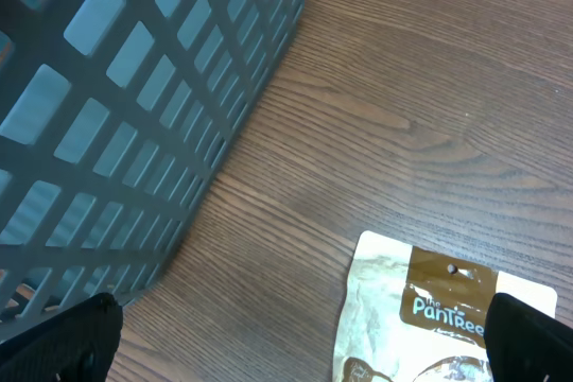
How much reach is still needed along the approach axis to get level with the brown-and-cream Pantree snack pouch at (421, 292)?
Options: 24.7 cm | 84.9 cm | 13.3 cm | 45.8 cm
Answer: 13.3 cm
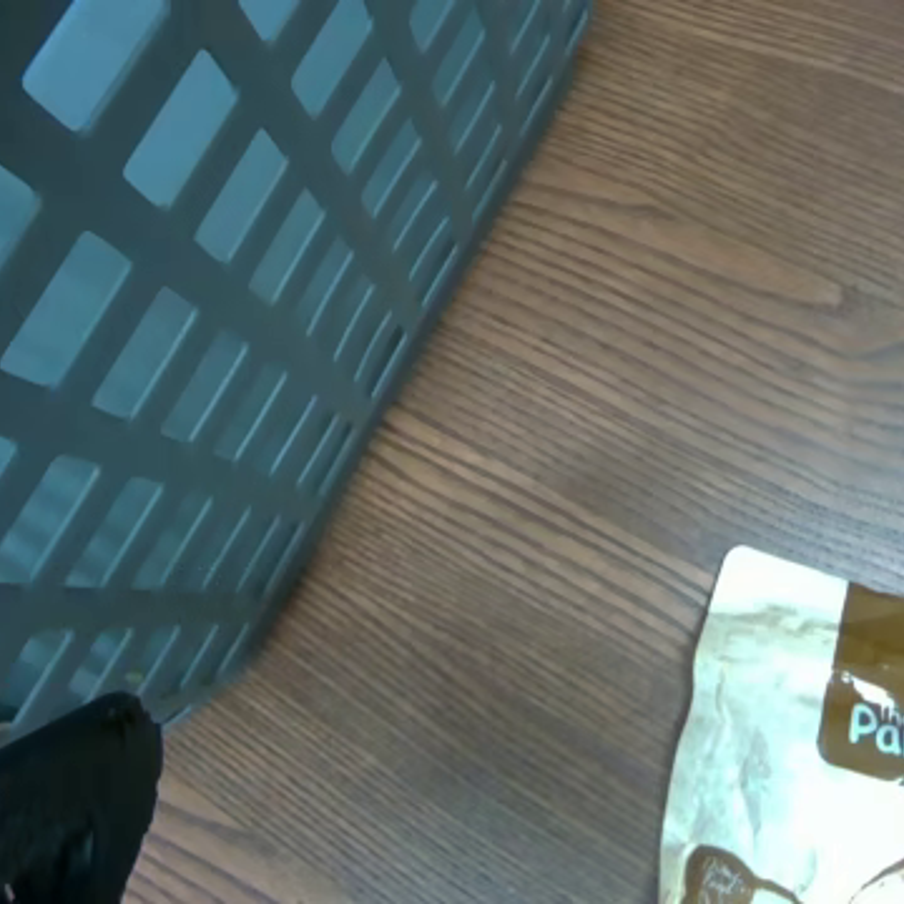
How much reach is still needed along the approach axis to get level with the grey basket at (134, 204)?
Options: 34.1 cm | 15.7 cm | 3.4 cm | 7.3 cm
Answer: 7.3 cm
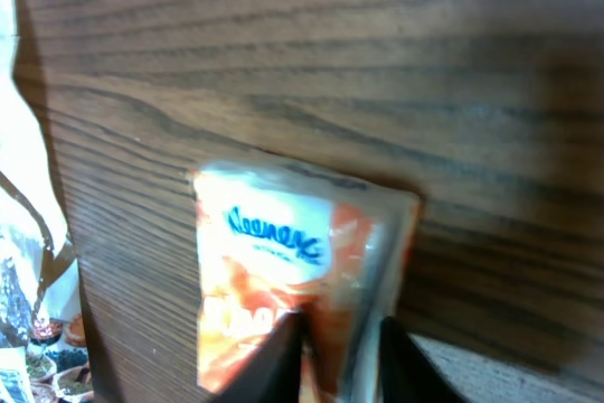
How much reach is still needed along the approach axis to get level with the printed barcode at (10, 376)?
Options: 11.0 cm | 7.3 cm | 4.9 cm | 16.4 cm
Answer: 4.9 cm
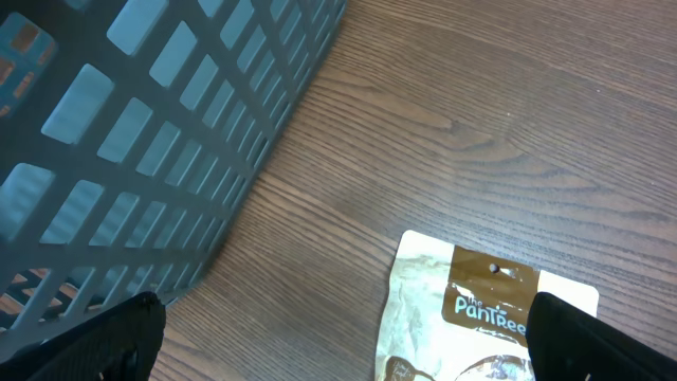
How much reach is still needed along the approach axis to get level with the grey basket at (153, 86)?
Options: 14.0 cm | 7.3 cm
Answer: 7.3 cm
